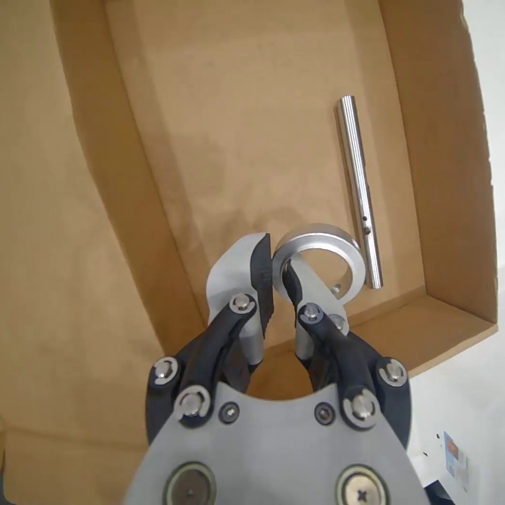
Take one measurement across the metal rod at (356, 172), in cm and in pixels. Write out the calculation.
Physical size: about 16.3 cm
Edge pixels: (344, 96), (375, 288)
Size in pixels = sqrt((375 - 344)^2 + (288 - 96)^2) = 194 px
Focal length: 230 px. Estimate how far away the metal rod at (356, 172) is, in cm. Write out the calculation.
Depth = focal length * physical size / size in pixels = 230 * 16.3 / 194 = 19.3 cm
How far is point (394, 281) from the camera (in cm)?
21.7
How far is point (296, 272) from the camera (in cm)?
11.7
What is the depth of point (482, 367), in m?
0.262
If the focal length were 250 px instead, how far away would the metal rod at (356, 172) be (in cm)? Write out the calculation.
Depth = focal length * physical size / size in pixels = 250 * 16.3 / 194 = 21.0 cm
